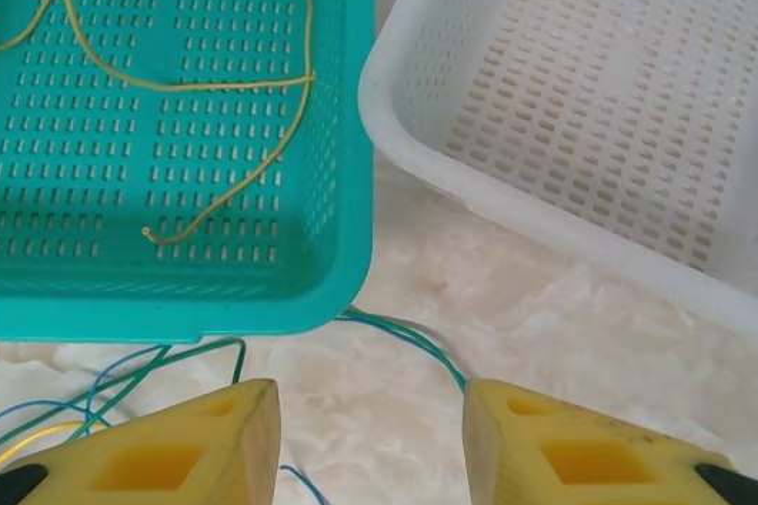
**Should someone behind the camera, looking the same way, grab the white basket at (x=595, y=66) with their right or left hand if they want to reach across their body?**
left

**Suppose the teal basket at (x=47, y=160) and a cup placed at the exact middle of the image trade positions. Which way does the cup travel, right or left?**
left

